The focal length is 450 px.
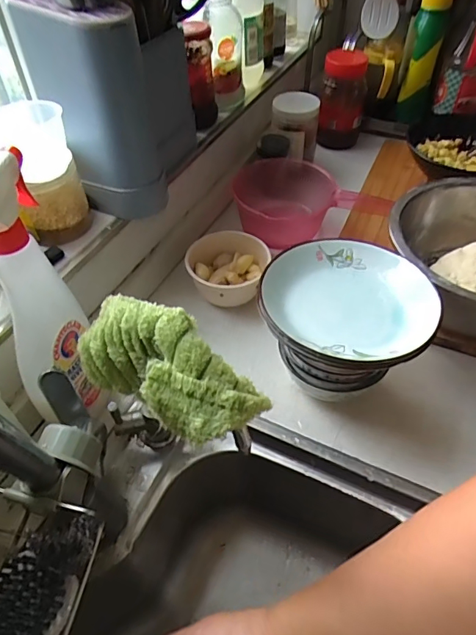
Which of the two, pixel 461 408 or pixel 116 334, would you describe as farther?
pixel 461 408

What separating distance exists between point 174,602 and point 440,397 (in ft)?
1.356

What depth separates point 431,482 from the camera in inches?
18.66

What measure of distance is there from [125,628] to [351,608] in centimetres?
36.9

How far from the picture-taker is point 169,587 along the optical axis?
0.566 metres

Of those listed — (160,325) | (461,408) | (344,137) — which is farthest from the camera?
(344,137)

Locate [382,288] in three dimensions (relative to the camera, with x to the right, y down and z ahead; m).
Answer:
(0.155, -0.031, 0.485)

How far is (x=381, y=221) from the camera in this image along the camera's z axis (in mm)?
698

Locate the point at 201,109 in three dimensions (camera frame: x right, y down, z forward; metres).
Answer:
(-0.055, -0.311, 0.678)

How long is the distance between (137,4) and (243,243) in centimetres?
31.0

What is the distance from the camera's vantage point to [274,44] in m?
0.853

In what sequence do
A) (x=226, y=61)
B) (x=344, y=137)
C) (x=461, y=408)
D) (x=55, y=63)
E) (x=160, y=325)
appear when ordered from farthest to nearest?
1. (x=344, y=137)
2. (x=226, y=61)
3. (x=461, y=408)
4. (x=55, y=63)
5. (x=160, y=325)

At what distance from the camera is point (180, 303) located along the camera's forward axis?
625 millimetres

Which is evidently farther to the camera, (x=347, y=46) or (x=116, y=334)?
(x=347, y=46)

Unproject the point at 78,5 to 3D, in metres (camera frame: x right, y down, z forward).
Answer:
(-0.147, -0.288, 0.419)

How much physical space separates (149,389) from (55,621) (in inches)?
7.68

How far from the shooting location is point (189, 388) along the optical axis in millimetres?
246

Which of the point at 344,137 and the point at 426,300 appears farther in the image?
the point at 344,137

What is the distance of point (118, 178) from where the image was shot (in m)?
0.528

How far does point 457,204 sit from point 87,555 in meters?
0.672

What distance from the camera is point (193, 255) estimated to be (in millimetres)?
649

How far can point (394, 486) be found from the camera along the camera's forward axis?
1.548ft

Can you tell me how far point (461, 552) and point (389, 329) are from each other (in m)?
0.217
